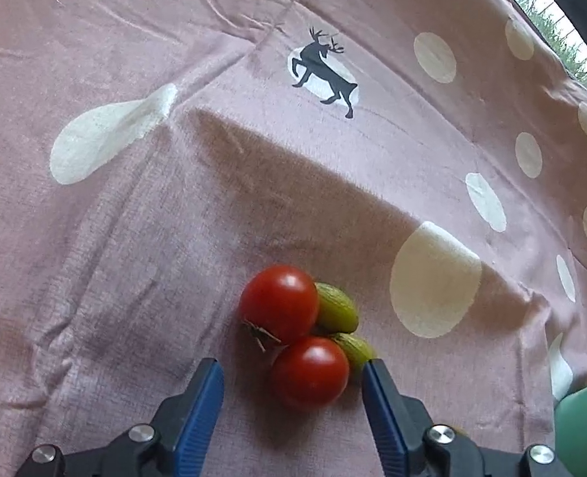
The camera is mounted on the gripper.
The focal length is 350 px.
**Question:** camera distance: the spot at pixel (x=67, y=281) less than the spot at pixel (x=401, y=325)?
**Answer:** yes

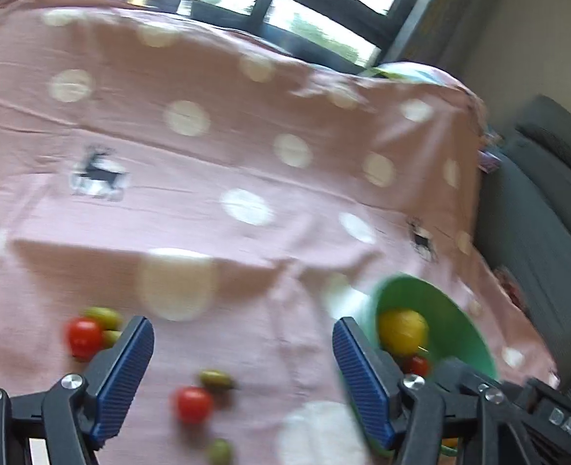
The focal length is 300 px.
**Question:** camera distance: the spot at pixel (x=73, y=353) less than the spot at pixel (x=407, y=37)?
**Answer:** yes

